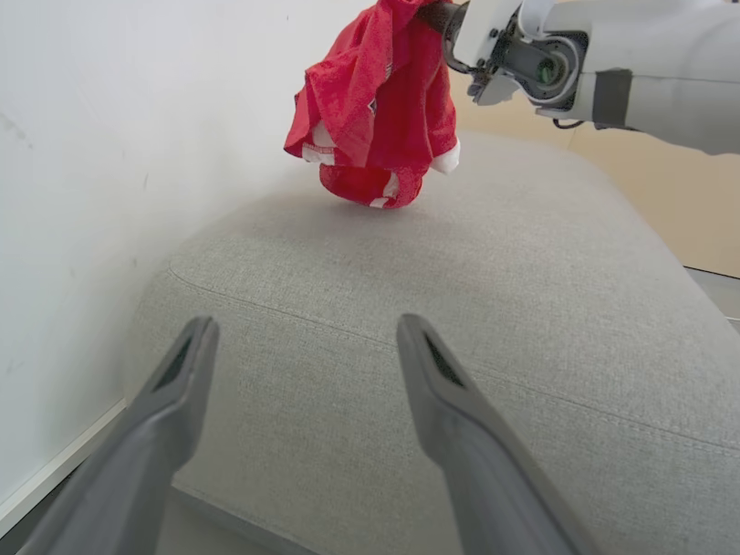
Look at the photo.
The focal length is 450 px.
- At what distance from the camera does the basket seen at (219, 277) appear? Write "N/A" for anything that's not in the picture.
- N/A
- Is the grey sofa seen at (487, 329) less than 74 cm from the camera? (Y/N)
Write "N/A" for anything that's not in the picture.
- Y.
